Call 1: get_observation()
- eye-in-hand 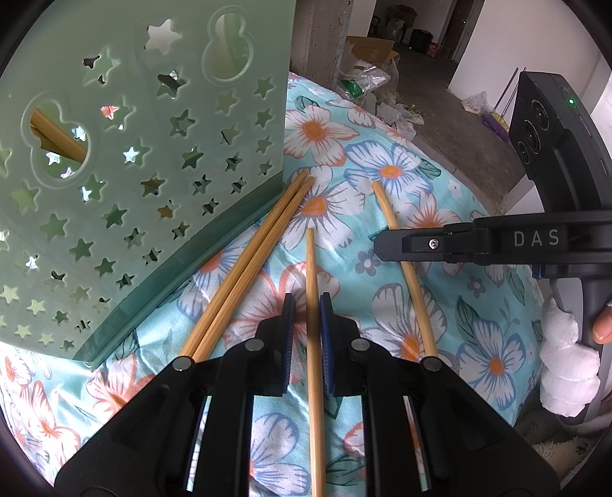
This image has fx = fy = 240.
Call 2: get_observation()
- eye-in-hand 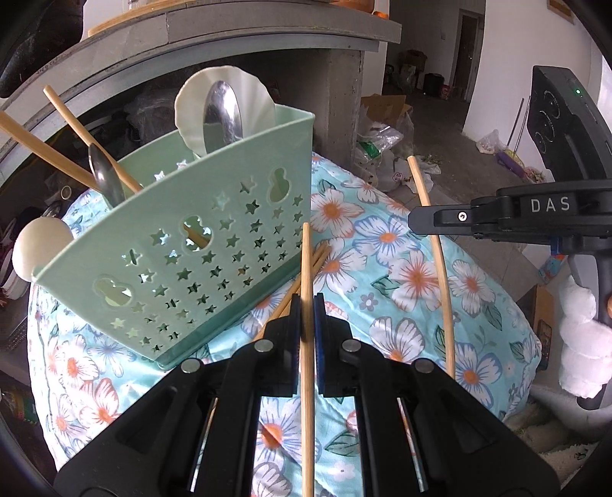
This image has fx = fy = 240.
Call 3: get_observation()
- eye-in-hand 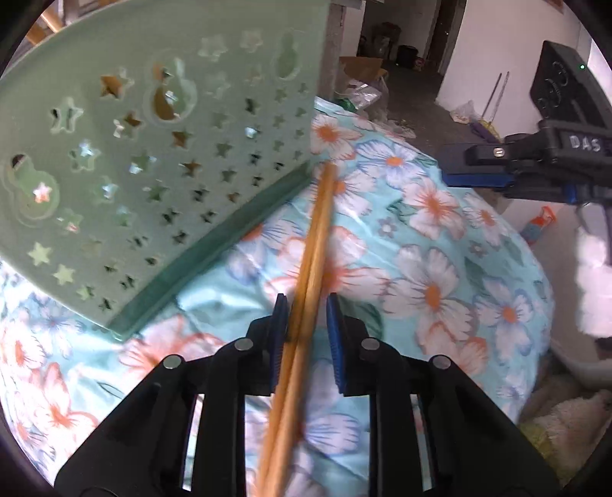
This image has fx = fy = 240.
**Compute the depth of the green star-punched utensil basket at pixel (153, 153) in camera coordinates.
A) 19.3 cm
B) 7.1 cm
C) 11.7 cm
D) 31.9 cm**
B

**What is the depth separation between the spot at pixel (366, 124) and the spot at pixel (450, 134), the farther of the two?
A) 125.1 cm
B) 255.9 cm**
A

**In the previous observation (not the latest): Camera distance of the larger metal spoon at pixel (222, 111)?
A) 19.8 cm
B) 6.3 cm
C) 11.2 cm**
C

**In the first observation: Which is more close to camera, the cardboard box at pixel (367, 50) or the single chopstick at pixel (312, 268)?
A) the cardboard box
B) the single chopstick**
B

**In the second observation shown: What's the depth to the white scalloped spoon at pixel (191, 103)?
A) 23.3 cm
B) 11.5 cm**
B

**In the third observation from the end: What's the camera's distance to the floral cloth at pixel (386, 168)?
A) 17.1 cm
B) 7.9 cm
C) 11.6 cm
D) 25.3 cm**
A

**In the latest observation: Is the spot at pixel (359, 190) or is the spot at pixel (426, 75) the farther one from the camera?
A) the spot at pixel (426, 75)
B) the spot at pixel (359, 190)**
A

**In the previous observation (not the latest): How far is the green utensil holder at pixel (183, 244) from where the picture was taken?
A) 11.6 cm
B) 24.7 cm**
A

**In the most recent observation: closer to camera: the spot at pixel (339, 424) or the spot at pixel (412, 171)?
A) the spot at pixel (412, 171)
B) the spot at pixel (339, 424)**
B

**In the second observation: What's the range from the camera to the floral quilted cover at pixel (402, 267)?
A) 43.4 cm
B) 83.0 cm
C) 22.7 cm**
C

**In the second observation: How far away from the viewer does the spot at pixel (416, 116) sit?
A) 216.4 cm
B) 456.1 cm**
A

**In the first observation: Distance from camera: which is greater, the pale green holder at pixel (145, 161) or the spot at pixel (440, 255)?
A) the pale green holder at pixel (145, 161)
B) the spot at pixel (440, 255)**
B

